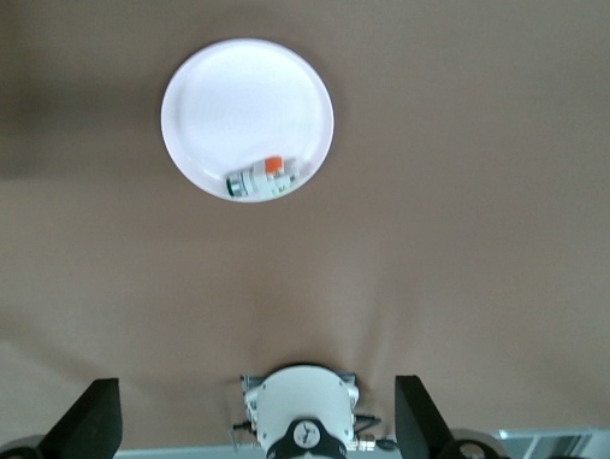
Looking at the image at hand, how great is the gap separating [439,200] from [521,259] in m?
0.17

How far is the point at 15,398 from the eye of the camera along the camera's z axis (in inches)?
30.17

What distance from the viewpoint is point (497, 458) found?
105 mm

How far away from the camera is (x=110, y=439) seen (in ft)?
0.46

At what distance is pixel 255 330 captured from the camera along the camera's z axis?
704 mm

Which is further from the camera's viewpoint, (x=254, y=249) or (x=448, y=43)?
(x=254, y=249)

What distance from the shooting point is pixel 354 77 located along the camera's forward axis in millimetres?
491

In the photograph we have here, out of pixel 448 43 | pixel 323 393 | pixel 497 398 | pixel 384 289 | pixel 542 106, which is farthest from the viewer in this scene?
pixel 497 398

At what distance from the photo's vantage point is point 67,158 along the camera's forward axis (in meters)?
0.52

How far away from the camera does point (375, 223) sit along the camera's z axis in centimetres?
60.3

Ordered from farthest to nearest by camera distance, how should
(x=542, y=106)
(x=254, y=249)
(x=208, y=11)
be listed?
(x=254, y=249)
(x=542, y=106)
(x=208, y=11)

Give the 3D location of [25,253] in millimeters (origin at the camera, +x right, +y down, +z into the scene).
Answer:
(-365, 32, 594)

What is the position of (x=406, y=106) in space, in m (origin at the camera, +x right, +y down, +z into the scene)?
(0.111, -0.136, 0.514)

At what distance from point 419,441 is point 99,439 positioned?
89 millimetres

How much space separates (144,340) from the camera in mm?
702

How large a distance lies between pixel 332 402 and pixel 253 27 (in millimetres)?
549

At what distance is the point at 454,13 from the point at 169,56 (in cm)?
29.0

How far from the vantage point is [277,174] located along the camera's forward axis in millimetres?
515

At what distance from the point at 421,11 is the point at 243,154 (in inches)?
9.37

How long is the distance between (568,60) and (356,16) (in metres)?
0.23

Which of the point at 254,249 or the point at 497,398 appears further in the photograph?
the point at 497,398

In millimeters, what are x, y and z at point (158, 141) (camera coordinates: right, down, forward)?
(-166, -99, 517)

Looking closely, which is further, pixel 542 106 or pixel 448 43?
pixel 542 106
